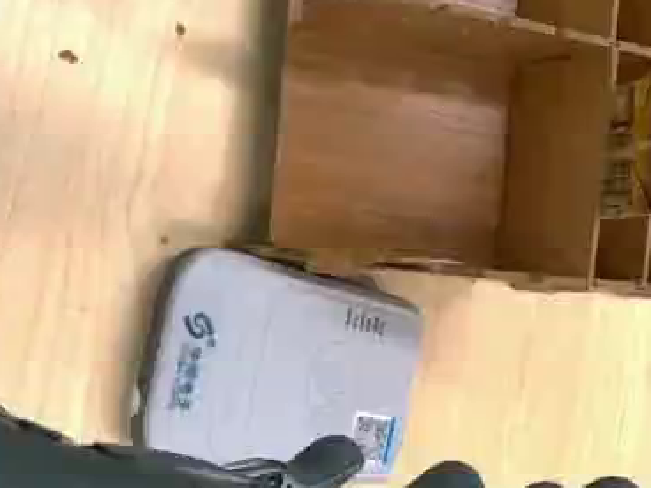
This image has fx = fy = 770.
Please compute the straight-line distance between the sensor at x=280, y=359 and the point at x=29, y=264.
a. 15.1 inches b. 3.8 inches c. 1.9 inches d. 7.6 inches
b.
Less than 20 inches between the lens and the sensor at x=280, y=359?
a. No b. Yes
b.
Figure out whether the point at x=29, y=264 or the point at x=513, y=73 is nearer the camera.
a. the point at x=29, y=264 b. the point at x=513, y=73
a.
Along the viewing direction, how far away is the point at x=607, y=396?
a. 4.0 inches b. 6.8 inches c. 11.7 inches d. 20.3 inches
d.
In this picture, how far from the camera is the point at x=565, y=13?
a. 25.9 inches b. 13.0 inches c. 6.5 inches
b.
